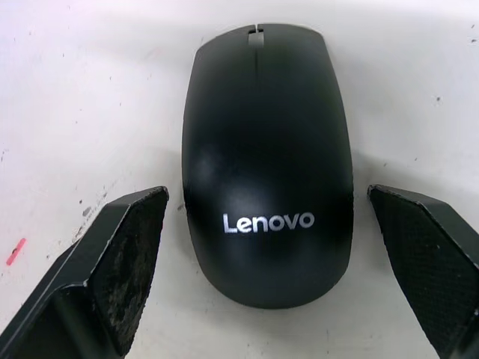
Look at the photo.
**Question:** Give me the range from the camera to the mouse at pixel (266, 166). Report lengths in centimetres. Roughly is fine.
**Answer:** Around 9 centimetres.

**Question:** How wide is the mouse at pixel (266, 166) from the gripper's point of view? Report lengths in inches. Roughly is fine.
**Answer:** Around 2 inches.

